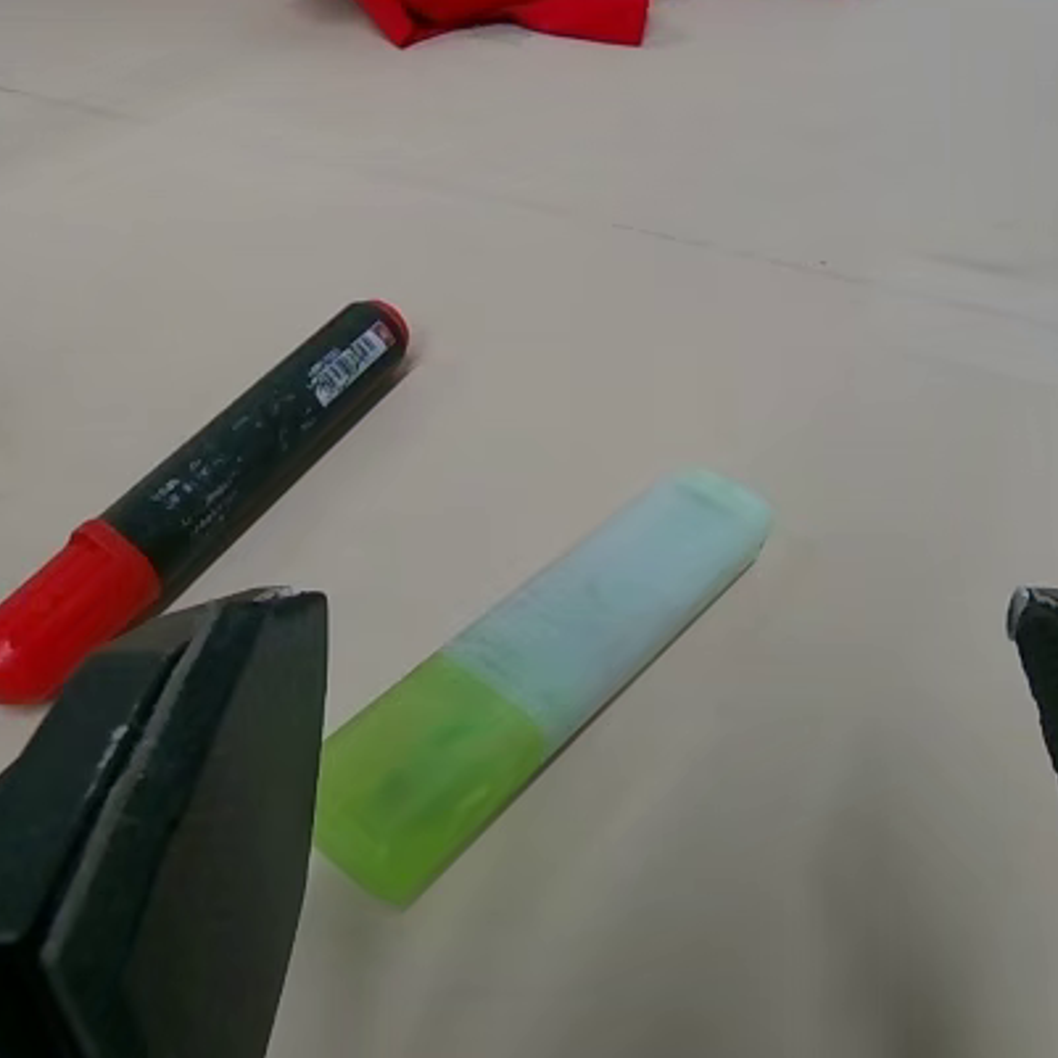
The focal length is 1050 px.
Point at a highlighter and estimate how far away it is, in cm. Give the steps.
Location: (542, 682)
Edge pixels: (481, 617), (588, 724)
Span in the image = √((588 − 481)² + (724 − 617)²) = 151 px
Physical span ≈ 2.6 cm
Depth = focal length × physical span / span in the image = 1050 × 2.6 / 151 = 18.1 cm
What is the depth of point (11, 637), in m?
0.160
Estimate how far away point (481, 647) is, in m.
0.176
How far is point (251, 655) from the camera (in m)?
0.077
